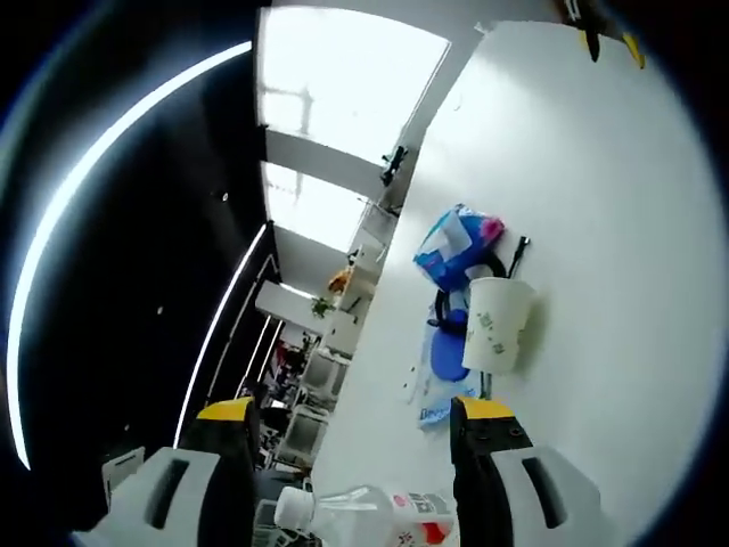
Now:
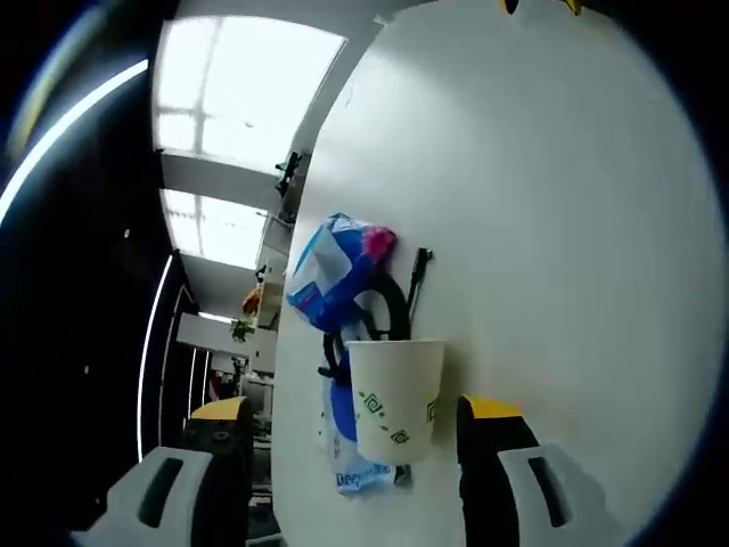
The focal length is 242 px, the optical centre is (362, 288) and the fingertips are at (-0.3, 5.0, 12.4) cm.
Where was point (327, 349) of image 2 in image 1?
[437, 307]
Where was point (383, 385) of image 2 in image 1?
[495, 308]
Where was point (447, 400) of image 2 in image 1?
[527, 341]
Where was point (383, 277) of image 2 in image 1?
[490, 255]
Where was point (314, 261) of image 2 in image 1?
[443, 235]
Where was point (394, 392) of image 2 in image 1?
[501, 315]
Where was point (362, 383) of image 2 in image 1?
[480, 307]
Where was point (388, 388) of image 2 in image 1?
[498, 311]
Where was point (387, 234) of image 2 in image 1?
[499, 223]
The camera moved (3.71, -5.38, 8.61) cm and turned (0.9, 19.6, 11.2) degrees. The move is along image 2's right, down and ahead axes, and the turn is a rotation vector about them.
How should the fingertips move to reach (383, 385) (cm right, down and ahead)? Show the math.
Match in image 1: (495, 308)
Lens distortion: too large to triangulate
Depth by eye ≈ 13.5 cm
Right of the camera ≈ 1.2 cm
Down from the camera ≈ 5.8 cm
Offset = (right, down, depth) − fingertips = (1.2, 5.8, 13.5) − (-0.3, 5.0, 12.4) = (1.5, 0.8, 1.1) cm
Is that point where the fingertips would close? maybe
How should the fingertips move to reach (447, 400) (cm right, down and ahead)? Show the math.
Match in image 1: (527, 341)
Lens distortion: too large to triangulate
Depth by eye ≈ 16.1 cm
Right of the camera ≈ 6.4 cm
Down from the camera ≈ 8.5 cm
Offset = (right, down, depth) − fingertips = (6.4, 8.5, 16.1) − (-0.3, 5.0, 12.4) = (6.7, 3.5, 3.7) cm
Is that point where the fingertips would close? no
